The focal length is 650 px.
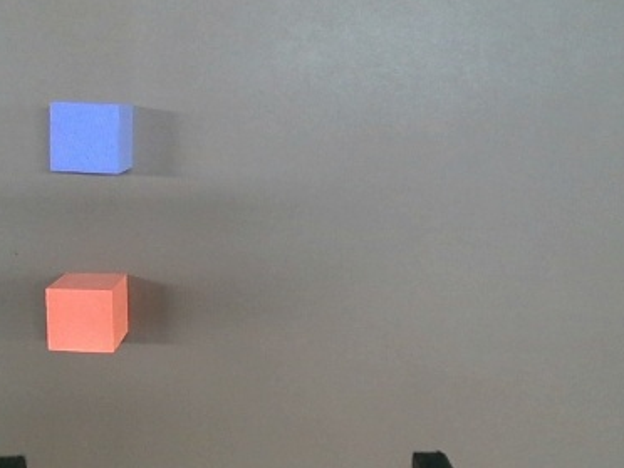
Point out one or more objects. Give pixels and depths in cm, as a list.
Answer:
- orange block (88, 312): 58.2 cm
- purple block (91, 140): 54.7 cm

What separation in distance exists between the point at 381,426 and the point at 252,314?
0.181 metres

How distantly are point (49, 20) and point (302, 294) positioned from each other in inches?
14.01

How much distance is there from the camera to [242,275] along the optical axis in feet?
2.115

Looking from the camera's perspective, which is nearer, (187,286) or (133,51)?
(133,51)

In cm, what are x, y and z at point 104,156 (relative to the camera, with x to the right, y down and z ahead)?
(-18.0, -6.7, 55.1)

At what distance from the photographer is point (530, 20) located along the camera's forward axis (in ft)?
1.988

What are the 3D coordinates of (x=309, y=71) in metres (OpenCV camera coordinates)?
(-0.003, -0.152, 0.607)

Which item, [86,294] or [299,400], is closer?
[86,294]

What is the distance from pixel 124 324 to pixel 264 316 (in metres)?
0.138

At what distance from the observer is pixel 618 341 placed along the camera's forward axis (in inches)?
26.54

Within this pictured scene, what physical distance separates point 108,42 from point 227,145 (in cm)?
14.6

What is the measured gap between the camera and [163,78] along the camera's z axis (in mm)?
602

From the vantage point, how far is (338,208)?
2.082 feet

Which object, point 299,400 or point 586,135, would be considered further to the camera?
point 299,400

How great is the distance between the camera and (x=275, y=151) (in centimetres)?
62.1

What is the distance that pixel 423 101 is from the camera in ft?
2.024

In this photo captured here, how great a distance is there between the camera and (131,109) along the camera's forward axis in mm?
590
